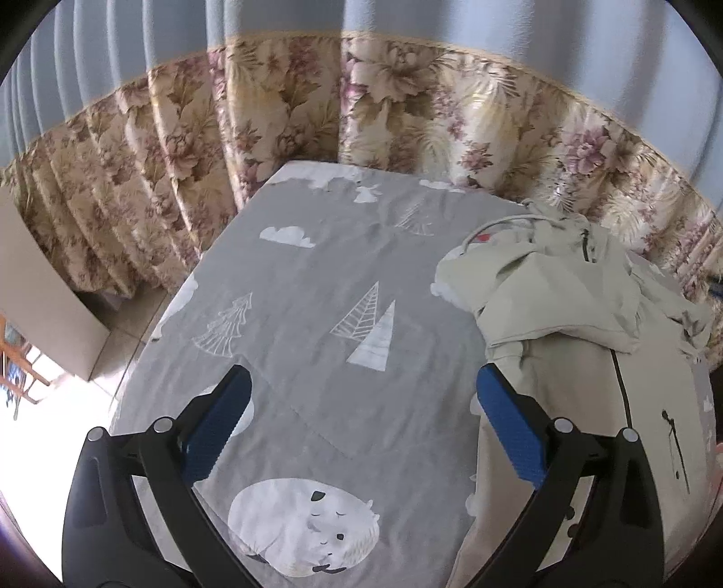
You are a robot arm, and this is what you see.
The pale beige jacket seen at (556,307) is at a depth of 22.2 cm.
Judging by eye, the grey cloth seen at (325,272) is 30.7 cm from the camera.
The camera sees the point at (153,311) at a depth of 101.8 cm.
